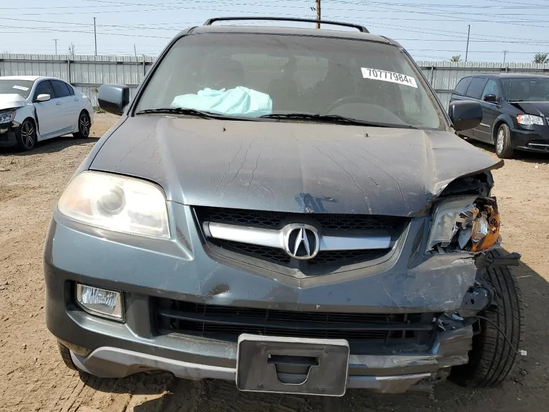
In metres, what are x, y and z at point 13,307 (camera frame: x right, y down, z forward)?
(-1.65, 0.64, 3.48)

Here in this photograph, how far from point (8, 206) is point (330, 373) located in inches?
212

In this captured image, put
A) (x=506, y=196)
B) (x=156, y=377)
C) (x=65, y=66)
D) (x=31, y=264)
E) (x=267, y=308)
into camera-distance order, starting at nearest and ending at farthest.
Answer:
1. (x=267, y=308)
2. (x=156, y=377)
3. (x=31, y=264)
4. (x=506, y=196)
5. (x=65, y=66)

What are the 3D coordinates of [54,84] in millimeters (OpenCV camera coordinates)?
(-4677, -2568, 11852)

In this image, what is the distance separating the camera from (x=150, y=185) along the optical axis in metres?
2.08

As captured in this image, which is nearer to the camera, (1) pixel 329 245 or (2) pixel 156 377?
(1) pixel 329 245

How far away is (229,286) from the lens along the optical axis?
1855 millimetres

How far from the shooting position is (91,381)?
105 inches

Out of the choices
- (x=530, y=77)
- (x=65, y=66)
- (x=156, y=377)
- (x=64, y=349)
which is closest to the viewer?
(x=64, y=349)

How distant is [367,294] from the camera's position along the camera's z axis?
1.89 m

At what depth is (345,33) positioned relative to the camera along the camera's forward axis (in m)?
3.73

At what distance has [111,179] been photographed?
2.14 meters

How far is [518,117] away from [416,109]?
8219mm

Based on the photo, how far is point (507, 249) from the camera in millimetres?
5100

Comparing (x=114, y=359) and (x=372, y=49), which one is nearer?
(x=114, y=359)

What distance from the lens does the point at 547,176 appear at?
915 centimetres

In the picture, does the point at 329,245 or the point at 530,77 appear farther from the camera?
the point at 530,77

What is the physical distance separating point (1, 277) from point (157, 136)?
7.19 ft

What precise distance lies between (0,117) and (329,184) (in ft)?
31.1

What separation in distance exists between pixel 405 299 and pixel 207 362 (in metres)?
0.71

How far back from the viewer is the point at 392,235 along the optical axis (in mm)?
2024

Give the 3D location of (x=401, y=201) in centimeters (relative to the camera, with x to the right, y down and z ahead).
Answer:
(47, -2, 205)

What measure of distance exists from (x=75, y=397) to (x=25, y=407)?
21 cm
